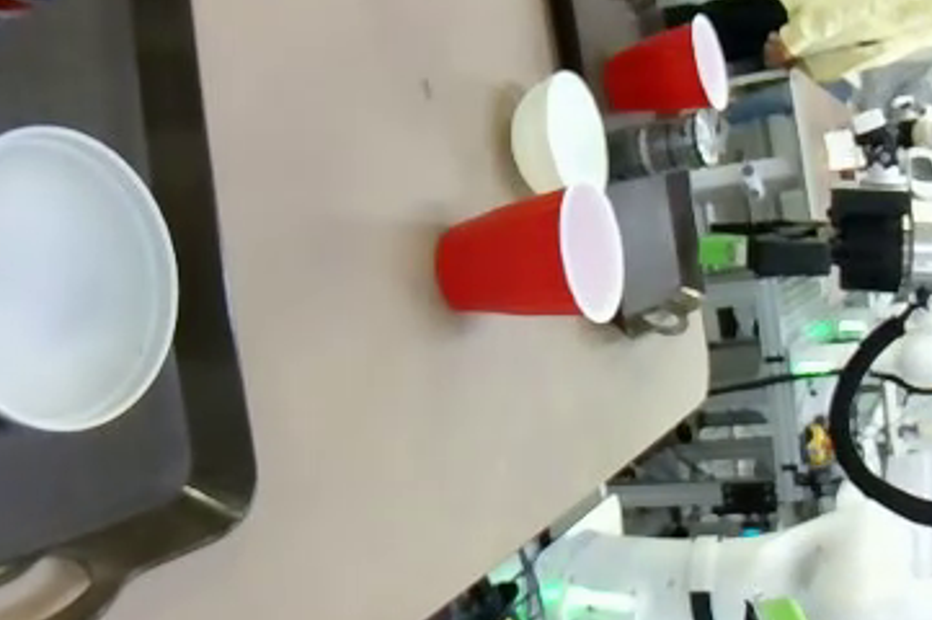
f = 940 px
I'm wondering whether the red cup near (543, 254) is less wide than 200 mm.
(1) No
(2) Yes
(2) Yes
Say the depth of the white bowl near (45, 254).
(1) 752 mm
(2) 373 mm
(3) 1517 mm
(2) 373 mm
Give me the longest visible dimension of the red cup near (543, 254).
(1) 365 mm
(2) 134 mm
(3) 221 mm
(2) 134 mm
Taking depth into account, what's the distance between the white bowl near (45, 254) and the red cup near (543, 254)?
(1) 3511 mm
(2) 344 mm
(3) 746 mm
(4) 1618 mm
(2) 344 mm
